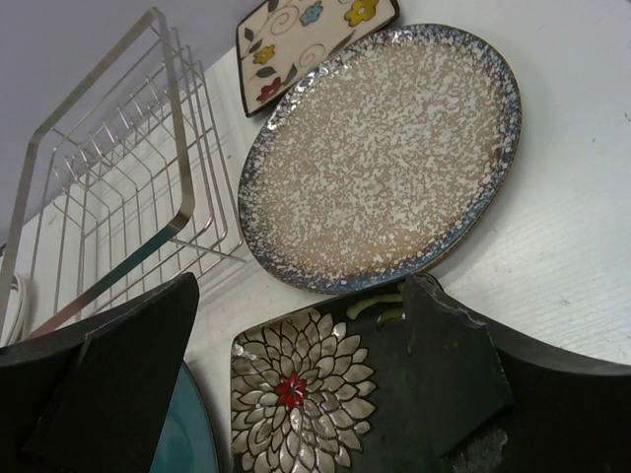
To fit around the speckled grey plate at pixel (382, 157), the fingers should spread 0.27 m.
Of the pair the cream floral square plate at pixel (286, 36) and the speckled grey plate at pixel (382, 157), the one farther out is the cream floral square plate.
Between the speckled grey plate at pixel (382, 157) and the cream floral square plate at pixel (286, 36), the distance is 0.27 m.
